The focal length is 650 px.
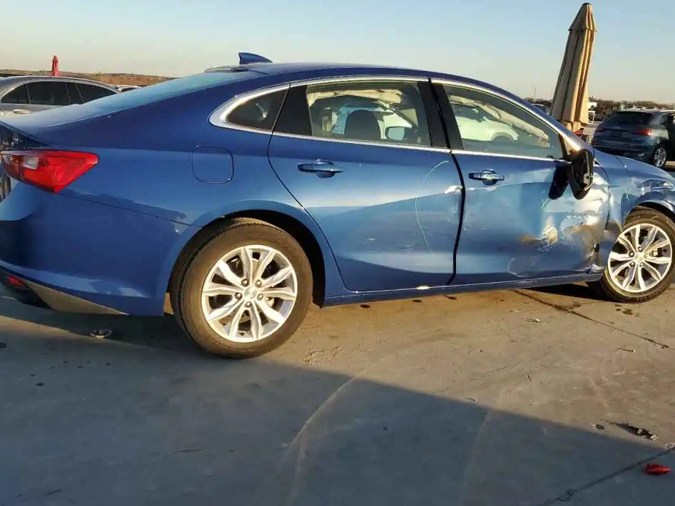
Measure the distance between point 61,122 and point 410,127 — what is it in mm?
1891

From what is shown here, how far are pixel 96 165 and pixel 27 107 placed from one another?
24.7ft

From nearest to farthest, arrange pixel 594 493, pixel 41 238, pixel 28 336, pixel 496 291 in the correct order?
pixel 594 493 → pixel 41 238 → pixel 28 336 → pixel 496 291

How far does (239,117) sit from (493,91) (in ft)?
5.52

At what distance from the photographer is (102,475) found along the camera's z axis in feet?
8.04

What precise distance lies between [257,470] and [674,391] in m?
2.25

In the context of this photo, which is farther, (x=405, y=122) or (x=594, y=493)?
(x=405, y=122)

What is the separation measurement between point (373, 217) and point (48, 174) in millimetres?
1655

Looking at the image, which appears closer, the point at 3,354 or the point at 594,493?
the point at 594,493

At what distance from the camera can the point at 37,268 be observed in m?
3.14

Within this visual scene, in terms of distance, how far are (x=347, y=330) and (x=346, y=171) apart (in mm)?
1064

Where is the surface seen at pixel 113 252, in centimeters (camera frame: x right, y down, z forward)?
(-108, 0, 314)

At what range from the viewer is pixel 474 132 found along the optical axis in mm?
3983

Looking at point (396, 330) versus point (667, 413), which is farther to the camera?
point (396, 330)

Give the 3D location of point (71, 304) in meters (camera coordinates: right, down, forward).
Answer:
(-1.30, 0.25, 3.17)

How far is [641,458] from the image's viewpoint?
277cm

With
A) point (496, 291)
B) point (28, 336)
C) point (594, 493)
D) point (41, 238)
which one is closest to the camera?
point (594, 493)

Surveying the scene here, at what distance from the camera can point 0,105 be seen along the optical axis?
916 cm

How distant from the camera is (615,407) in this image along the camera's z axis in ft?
10.5

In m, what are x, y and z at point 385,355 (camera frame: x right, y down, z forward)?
(0.27, 0.58, 3.67)

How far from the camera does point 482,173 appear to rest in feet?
12.7

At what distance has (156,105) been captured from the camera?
3318 mm

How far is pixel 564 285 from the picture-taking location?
17.2ft
